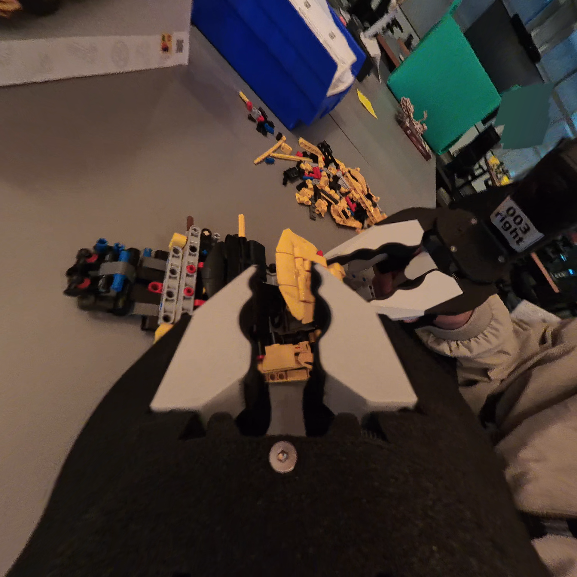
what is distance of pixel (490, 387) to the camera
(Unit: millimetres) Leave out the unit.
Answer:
314
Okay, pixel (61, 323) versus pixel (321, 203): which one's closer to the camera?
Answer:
pixel (61, 323)
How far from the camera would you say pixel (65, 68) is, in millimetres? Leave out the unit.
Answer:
185
